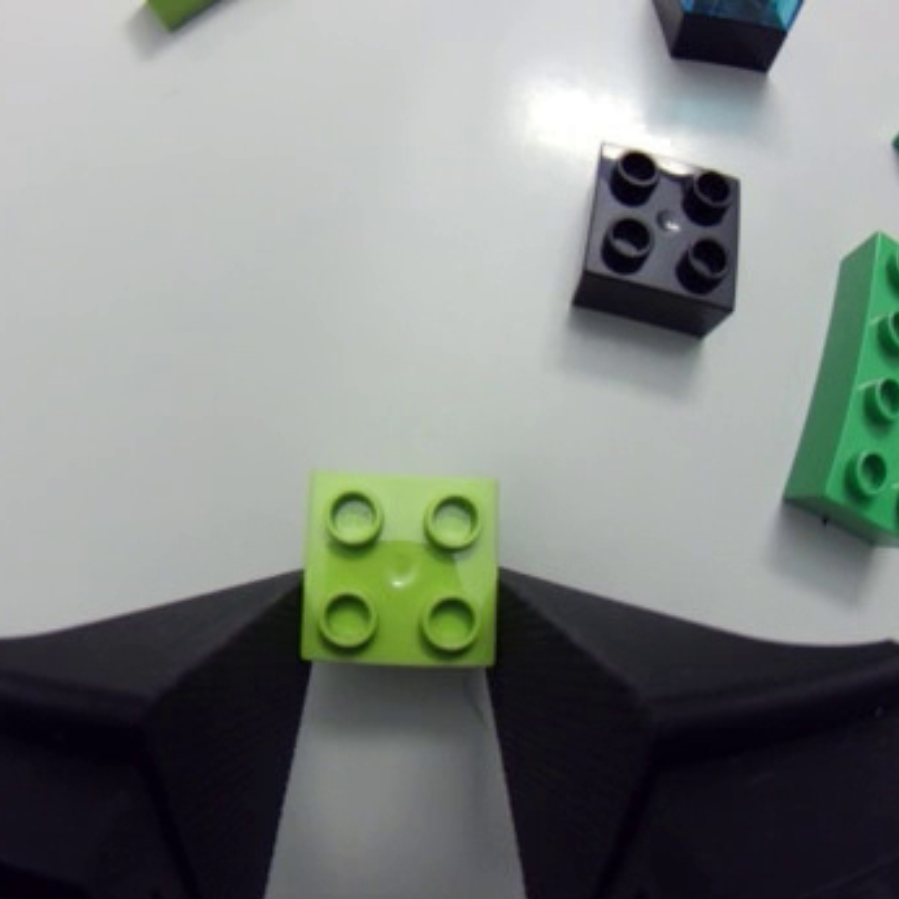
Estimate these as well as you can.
1. The lime-green brick at pixel (401, 531) less wide than 1.9cm? (yes/no)
no
2. How far does the lime-green brick at pixel (401, 531) lie from the point of view of this shot, in cm?
approximately 9.4cm
